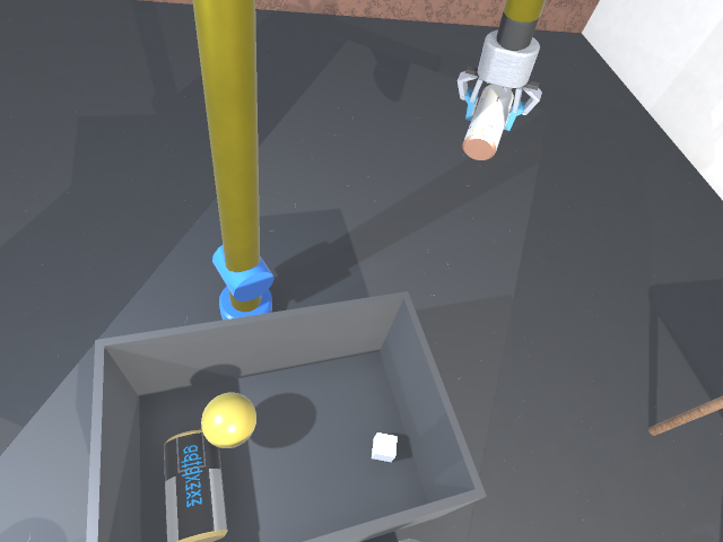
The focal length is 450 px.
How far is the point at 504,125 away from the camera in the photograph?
737 mm

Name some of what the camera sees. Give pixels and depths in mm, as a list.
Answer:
- ball [228, 420]: 538 mm
- can [488, 122]: 706 mm
- cube [384, 447]: 625 mm

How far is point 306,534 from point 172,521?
0.166 meters

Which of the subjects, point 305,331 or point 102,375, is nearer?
point 102,375

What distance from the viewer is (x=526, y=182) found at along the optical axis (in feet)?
3.462

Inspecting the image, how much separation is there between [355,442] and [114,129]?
6.035 feet

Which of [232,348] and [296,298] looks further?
[296,298]

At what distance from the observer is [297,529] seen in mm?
578

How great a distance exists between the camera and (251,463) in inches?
24.13

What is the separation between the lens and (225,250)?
592 mm

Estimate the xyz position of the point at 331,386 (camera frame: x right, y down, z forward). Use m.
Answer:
(-0.046, 0.177, 0.693)

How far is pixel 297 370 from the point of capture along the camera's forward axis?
69.9 centimetres

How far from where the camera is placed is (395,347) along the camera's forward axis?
0.662 metres

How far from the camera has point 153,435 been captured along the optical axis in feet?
2.012

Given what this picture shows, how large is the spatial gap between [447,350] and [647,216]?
189.2 cm

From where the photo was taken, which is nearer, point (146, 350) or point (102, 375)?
point (102, 375)

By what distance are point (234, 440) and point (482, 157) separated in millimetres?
550

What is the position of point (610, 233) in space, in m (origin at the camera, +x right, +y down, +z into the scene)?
(1.127, -0.171, 2.045)
